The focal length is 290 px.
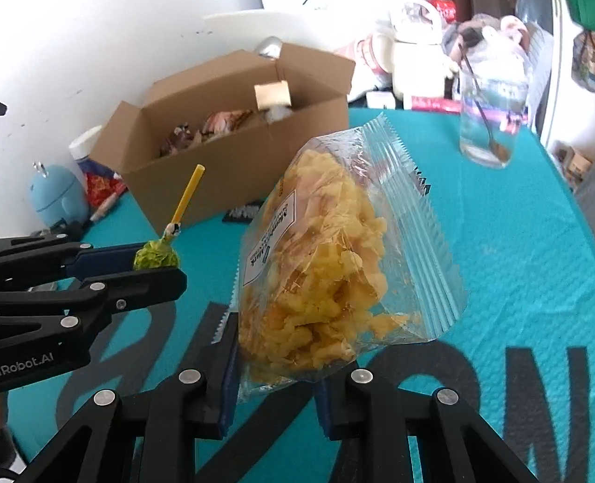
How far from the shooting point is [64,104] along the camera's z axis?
35.4cm

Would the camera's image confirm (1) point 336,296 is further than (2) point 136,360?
No

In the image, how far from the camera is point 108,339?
0.662 ft

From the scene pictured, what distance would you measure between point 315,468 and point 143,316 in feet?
0.598

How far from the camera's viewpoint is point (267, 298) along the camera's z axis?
86mm

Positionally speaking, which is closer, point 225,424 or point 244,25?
point 225,424

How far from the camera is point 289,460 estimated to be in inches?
5.06

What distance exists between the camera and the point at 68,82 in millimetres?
346

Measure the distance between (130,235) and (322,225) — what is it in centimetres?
29.9

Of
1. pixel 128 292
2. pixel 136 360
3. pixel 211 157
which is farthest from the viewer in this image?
pixel 211 157

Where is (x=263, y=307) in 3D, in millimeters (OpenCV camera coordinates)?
(-11, 21, 88)

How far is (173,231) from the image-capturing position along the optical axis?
13.1 centimetres

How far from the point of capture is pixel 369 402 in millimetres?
66

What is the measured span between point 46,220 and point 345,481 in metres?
0.452

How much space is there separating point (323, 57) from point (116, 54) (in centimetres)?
48.2

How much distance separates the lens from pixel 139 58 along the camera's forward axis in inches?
19.45

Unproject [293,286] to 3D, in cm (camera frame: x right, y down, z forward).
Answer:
(-0.1, 1.2, 7.8)
